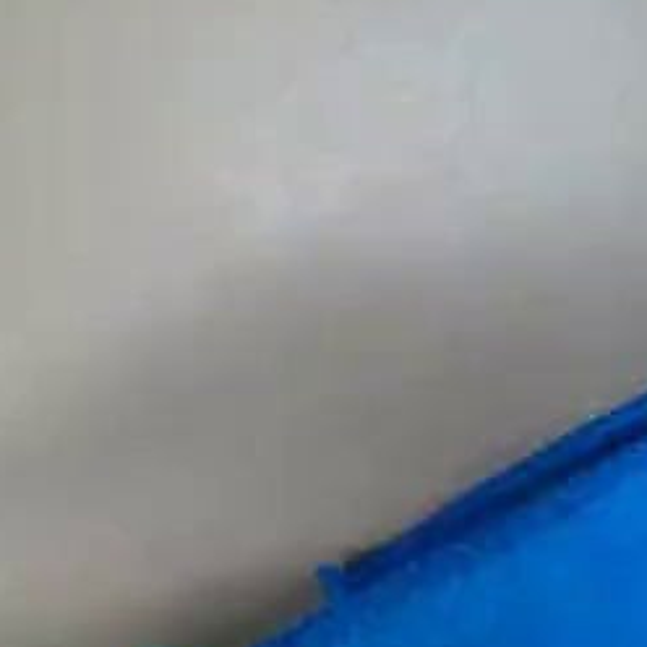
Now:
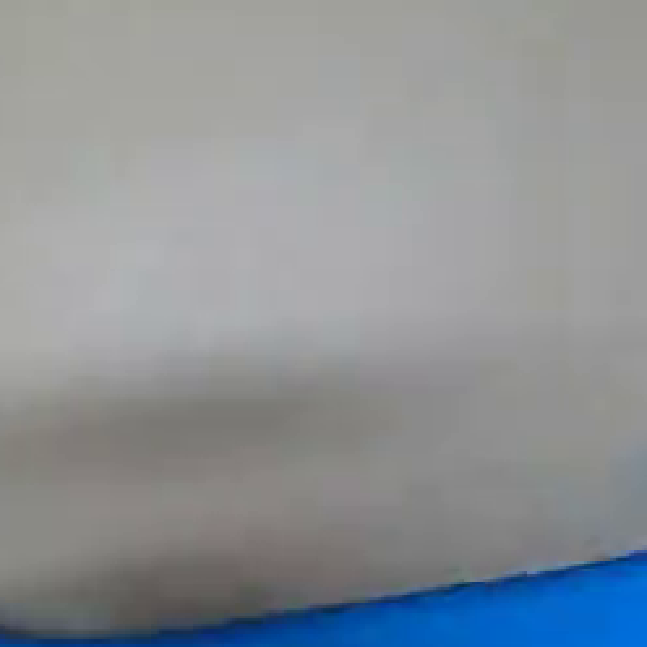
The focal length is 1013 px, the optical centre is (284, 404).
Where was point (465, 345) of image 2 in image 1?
out of view
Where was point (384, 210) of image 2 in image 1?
out of view
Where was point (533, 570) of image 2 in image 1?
out of view
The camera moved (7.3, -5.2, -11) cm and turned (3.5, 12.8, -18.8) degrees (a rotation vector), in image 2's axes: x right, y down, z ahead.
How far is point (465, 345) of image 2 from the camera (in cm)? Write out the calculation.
Same point in image 1: out of view, so can't triangulate
Estimated depth ≈ 34.3 cm
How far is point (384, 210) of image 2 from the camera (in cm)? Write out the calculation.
Same point in image 1: out of view, so can't triangulate
Estimated depth ≈ 33.7 cm
